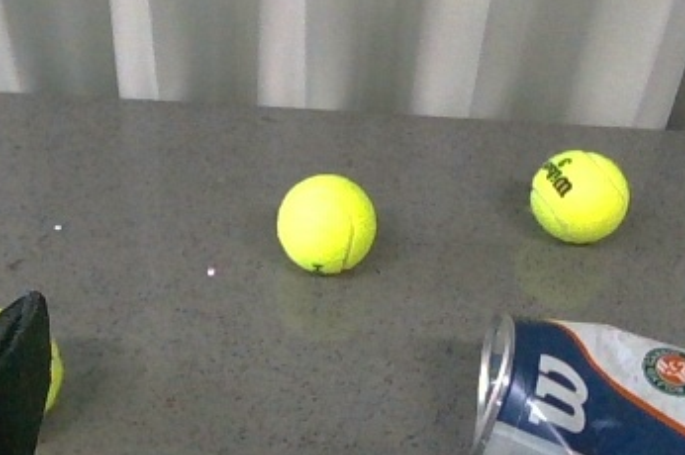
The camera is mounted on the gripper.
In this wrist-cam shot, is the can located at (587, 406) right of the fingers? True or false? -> true
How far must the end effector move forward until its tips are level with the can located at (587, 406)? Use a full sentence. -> The remaining forward travel before the fingers are even with the can located at (587, 406) is 19.5 cm.
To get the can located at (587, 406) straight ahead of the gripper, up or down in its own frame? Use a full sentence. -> For pointing at the can located at (587, 406), the required vertical shift in the end effector's frame is down.
